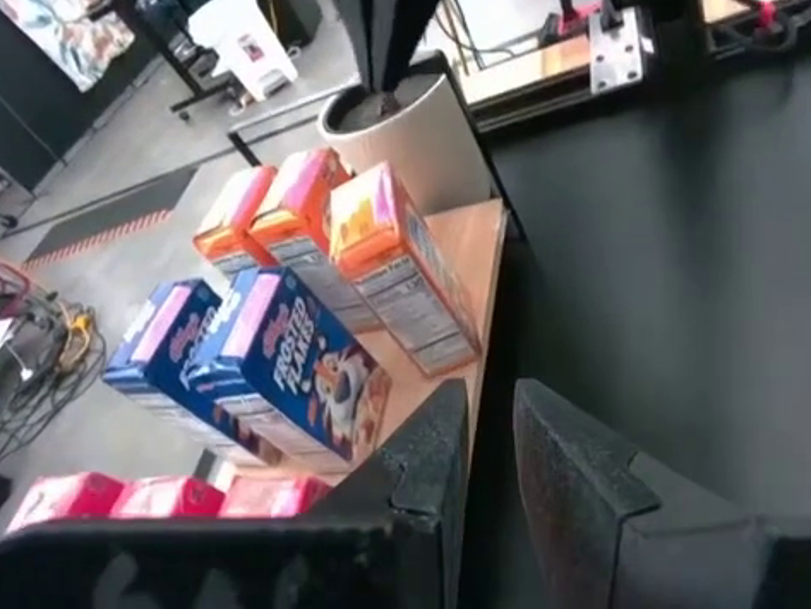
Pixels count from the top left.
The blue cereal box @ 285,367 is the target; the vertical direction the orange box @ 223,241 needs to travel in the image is down.
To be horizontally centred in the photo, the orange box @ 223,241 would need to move right.
